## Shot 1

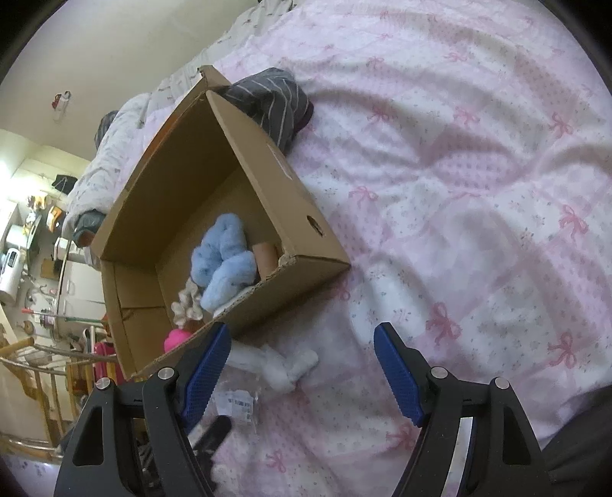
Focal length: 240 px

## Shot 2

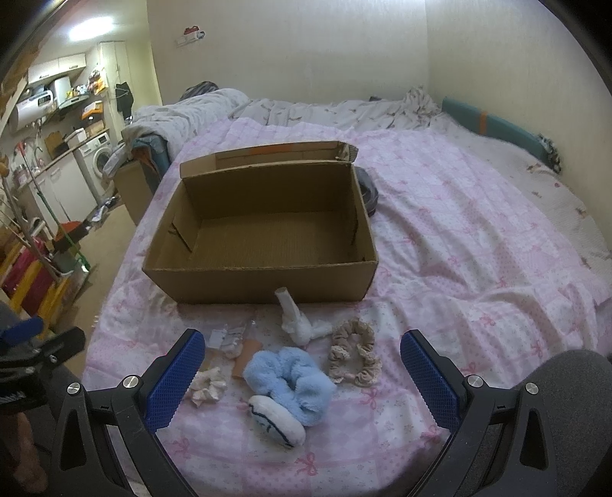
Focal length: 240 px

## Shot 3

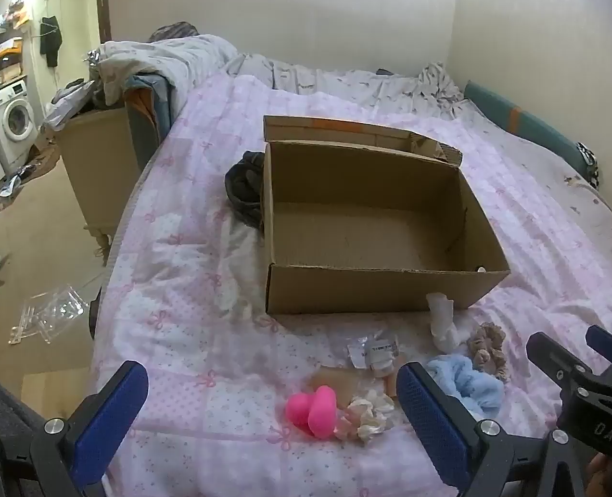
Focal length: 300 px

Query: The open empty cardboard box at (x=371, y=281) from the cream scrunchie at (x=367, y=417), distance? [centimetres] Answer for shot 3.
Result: 12.3 cm
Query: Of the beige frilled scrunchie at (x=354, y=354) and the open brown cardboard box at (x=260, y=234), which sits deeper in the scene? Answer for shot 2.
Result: the open brown cardboard box
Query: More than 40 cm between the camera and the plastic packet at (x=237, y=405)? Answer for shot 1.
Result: no
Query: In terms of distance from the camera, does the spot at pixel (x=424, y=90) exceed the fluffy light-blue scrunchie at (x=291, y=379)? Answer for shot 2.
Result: yes
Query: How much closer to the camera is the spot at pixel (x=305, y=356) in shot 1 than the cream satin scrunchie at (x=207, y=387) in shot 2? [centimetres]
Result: 6.0 cm
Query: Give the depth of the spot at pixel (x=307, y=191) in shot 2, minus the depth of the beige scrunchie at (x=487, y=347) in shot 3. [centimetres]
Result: 8.4 cm
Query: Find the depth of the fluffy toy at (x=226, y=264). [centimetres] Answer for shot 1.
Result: 19.9 cm
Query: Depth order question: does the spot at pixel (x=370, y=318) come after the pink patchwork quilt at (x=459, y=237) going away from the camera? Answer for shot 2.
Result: no
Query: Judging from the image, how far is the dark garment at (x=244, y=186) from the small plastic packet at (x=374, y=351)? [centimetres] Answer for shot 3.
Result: 29.6 cm
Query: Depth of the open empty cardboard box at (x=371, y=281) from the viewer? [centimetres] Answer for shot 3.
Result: 26.9 cm
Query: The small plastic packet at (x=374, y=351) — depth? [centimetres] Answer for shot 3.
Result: 28.2 cm
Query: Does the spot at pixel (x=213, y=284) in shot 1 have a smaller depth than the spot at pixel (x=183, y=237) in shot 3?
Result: yes
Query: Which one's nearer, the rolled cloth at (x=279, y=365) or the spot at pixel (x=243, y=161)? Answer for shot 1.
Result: the spot at pixel (x=243, y=161)
